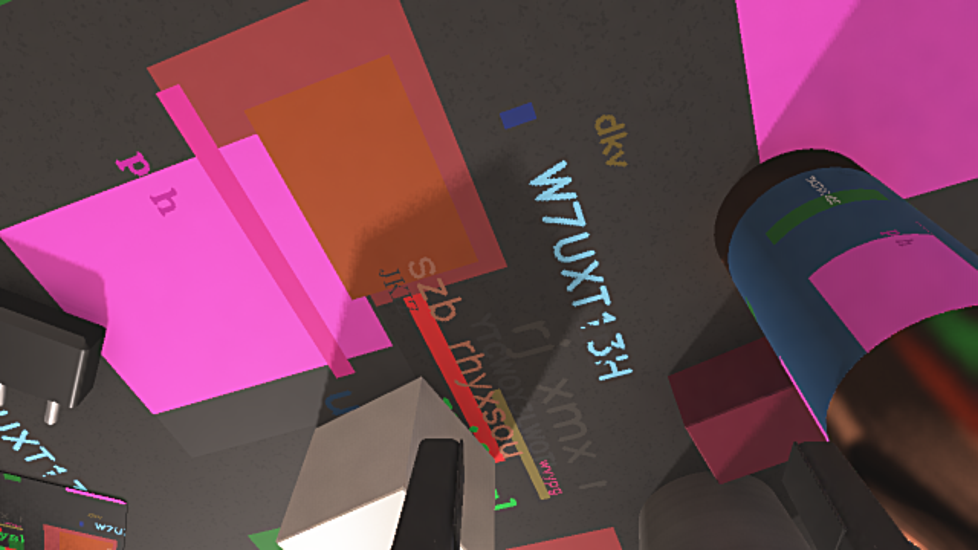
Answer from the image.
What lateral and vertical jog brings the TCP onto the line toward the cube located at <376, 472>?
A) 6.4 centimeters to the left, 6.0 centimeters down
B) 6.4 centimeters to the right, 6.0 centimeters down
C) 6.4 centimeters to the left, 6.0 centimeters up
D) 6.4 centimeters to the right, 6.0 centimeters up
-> A
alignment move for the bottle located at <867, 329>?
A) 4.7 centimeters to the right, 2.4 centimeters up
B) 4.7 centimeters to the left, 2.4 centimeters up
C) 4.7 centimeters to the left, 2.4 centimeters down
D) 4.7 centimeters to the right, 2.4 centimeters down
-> A
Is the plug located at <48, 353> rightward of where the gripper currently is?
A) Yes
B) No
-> B
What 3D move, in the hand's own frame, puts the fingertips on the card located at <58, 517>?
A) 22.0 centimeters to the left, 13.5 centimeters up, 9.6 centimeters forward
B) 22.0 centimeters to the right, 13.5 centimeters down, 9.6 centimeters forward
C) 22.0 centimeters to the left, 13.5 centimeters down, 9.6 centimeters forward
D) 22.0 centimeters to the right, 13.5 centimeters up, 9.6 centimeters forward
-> C
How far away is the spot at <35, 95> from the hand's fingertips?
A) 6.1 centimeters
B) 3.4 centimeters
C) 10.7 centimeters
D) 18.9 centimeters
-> D
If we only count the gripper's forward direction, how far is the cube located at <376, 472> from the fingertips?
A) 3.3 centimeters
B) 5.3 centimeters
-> B
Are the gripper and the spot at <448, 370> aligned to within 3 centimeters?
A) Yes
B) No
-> B
